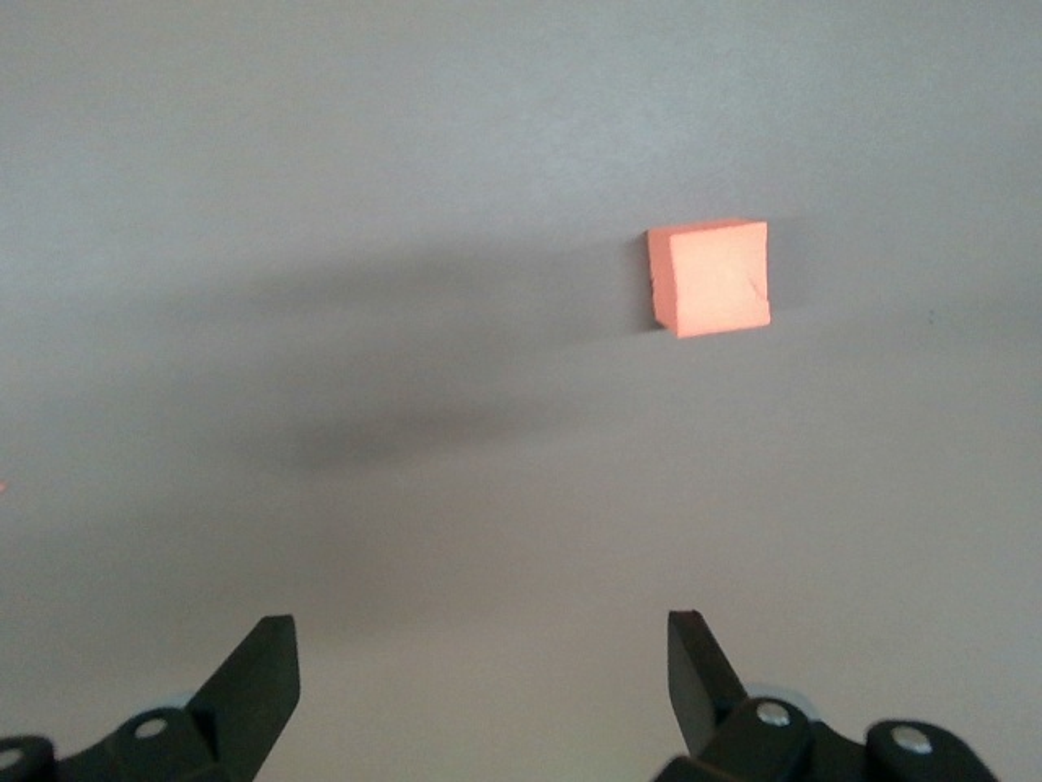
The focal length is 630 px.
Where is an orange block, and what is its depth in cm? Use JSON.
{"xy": [710, 279], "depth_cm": 38.7}
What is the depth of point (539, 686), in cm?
52.7
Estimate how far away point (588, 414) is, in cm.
45.8
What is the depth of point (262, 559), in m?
0.484
